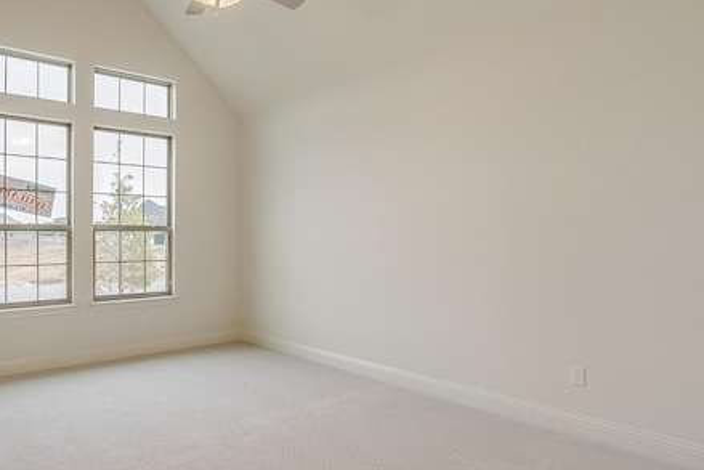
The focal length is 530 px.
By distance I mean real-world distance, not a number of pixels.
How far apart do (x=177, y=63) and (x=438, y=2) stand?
117 inches

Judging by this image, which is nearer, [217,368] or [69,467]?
[69,467]

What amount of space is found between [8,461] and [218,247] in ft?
11.1

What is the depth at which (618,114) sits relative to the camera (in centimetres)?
337

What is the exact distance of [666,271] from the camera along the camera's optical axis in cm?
320

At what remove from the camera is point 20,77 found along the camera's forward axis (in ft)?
14.7

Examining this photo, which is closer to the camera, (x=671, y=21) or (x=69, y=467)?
(x=69, y=467)

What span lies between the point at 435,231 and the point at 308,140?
177 cm

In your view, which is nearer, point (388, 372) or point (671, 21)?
point (671, 21)

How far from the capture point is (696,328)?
10.2 feet

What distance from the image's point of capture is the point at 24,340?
445 centimetres

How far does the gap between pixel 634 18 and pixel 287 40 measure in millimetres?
2664

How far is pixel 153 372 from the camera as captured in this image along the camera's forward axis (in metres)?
4.57

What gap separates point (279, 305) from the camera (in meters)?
5.63

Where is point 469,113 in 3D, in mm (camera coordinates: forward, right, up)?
(4070, 855, 908)

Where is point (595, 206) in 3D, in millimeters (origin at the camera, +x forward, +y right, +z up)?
(3460, 1488, 178)

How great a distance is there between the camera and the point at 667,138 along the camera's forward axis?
3.19 m

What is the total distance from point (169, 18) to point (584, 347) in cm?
469

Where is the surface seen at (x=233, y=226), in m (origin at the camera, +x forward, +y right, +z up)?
(6.07, -1.39, 0.09)

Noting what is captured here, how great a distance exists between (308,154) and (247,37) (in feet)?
4.09

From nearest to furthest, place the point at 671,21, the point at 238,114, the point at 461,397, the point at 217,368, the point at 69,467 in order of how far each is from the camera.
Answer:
1. the point at 69,467
2. the point at 671,21
3. the point at 461,397
4. the point at 217,368
5. the point at 238,114

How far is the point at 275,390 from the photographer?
166 inches

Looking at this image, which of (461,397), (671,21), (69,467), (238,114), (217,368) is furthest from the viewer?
(238,114)
